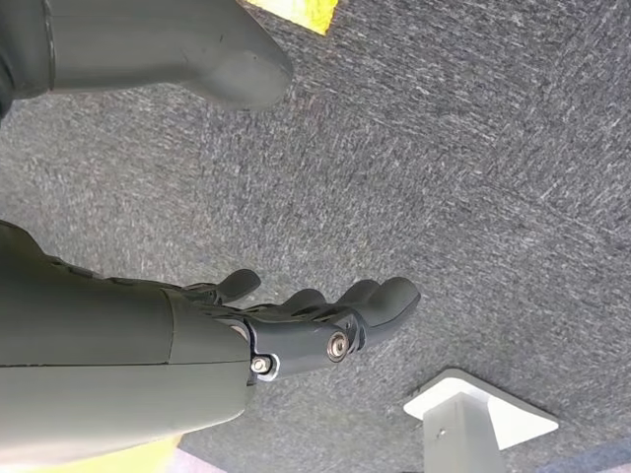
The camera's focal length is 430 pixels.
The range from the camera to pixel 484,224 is 720 millimetres.
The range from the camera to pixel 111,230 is 1053 millimetres.
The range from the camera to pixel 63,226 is 1112 millimetres.
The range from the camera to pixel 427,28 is 550 millimetres.
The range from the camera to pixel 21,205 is 1111 millimetres.
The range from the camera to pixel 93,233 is 1087 millimetres.
